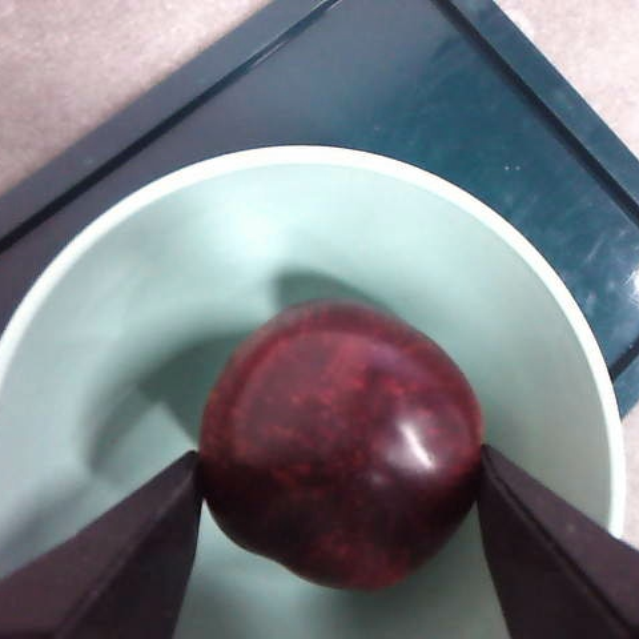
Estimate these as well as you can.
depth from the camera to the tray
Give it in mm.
198 mm.
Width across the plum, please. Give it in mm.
54 mm.
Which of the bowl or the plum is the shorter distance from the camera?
The plum.
